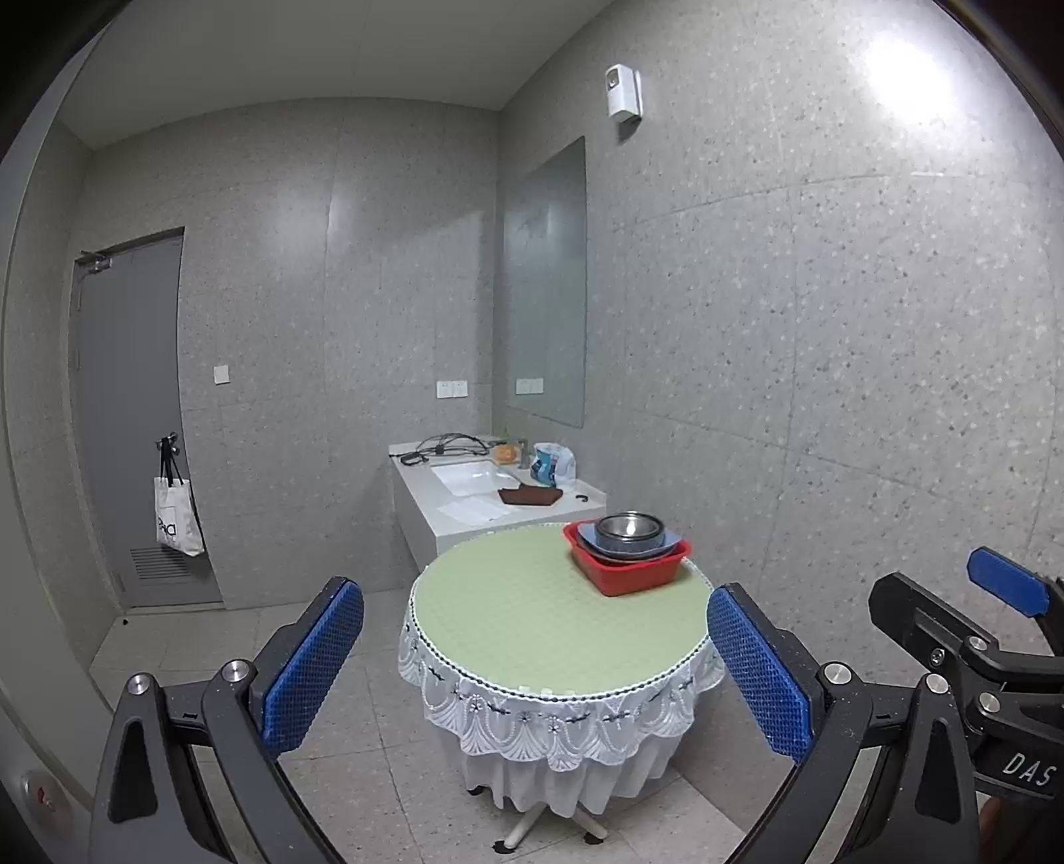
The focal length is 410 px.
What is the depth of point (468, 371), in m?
2.23
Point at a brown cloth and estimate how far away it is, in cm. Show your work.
Position in the image: (540, 496)
Opposite edges: (498, 493), (561, 495)
Size in pixels = √((561 - 498)² + (495 - 493)²) = 63 px
True size ≈ 22.9 cm
Distance from the camera = focal length · true size / size in pixels = 410 · 22.9 / 63 = 149.0 cm
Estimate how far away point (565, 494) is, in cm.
151.7
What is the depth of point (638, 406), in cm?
121.2
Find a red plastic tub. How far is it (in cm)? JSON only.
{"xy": [618, 577], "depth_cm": 71.0}
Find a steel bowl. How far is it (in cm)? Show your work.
Position in the image: (618, 532)
Opposite edges: (595, 532), (664, 532)
Size in pixels = 664 - 595 = 69 px
True size ≈ 13.6 cm
Distance from the camera = focal length · true size / size in pixels = 410 · 13.6 / 69 = 80.8 cm
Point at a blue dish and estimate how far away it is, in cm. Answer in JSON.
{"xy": [585, 529], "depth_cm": 83.1}
